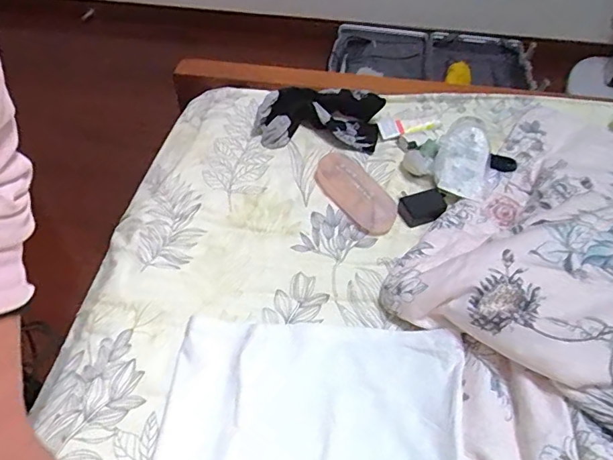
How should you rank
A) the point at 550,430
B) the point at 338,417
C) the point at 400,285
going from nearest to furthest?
the point at 550,430 → the point at 338,417 → the point at 400,285

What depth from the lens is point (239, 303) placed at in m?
0.616

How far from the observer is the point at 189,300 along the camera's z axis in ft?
2.008

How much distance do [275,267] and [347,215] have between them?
0.145 metres

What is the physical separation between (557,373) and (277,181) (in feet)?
1.520

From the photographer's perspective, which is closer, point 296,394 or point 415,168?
point 296,394

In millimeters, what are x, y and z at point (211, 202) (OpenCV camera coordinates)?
(-141, -41, 724)

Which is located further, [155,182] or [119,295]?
[155,182]

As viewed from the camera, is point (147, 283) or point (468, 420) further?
point (147, 283)

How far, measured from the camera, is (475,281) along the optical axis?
0.551 metres

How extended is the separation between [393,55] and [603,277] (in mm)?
2155

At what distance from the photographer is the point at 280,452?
1.674ft

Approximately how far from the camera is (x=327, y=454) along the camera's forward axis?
0.514 meters

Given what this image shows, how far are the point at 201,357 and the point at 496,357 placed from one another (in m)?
0.335

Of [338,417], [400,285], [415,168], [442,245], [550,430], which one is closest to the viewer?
[550,430]

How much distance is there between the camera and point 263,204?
2.409 ft

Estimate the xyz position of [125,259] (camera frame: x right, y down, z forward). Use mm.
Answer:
(-246, 41, 661)

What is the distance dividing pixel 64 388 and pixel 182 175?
367 mm

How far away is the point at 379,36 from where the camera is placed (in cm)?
251.8

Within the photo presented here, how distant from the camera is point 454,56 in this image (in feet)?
7.923

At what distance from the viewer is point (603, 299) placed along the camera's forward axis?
0.542 m

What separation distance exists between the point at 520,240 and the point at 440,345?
0.521 ft

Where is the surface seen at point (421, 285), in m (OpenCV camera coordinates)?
(0.138, 0.066, 0.584)
